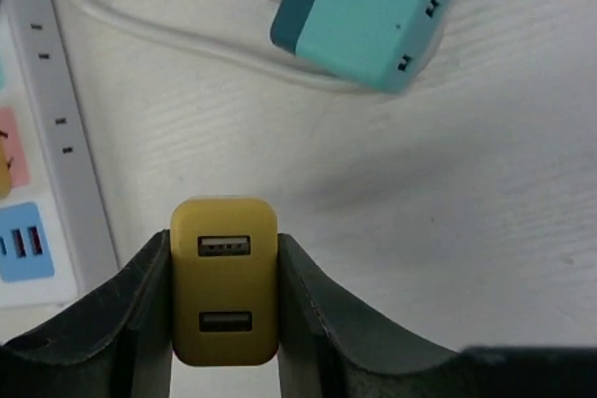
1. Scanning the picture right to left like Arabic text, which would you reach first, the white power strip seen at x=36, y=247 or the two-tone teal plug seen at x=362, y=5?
the two-tone teal plug
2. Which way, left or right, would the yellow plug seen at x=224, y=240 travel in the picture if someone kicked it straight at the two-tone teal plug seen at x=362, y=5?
right
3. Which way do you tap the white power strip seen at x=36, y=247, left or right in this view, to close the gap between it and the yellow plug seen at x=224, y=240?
right
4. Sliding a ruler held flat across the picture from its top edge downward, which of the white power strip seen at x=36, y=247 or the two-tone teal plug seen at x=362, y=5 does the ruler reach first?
the two-tone teal plug
